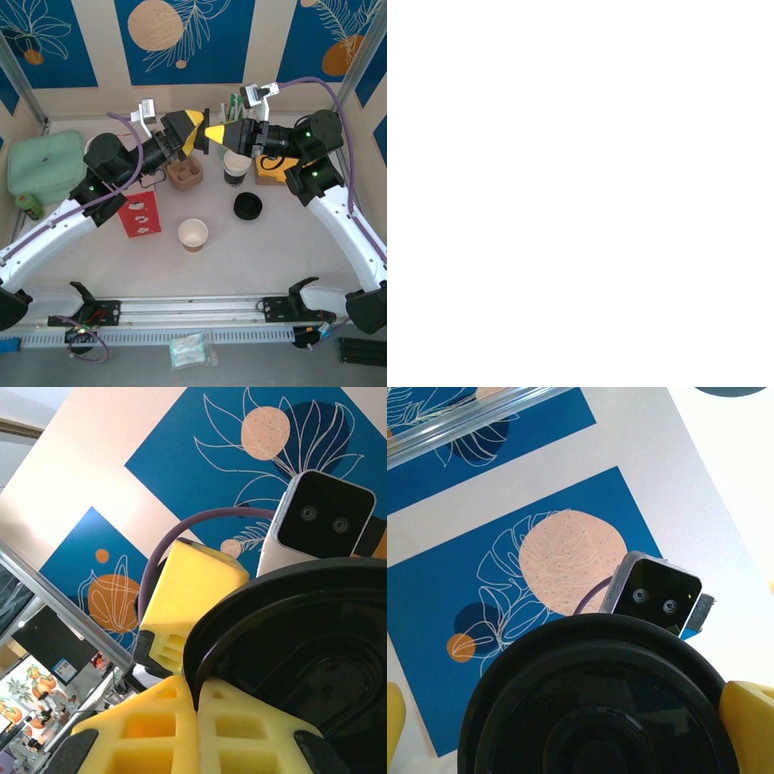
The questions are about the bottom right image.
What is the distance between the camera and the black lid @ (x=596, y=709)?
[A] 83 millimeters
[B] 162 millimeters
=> [A]
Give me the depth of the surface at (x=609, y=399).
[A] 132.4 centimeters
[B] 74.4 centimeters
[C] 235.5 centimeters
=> [B]
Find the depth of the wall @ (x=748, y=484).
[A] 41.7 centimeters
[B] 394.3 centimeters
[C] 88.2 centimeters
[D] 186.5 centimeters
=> [C]
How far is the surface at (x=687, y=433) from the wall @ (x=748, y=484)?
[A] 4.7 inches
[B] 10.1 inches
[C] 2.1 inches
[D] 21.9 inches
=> [B]
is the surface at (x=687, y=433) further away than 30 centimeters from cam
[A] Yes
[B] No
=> [A]
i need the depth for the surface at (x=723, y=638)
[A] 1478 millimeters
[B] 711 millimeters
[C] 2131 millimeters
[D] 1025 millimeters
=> [B]
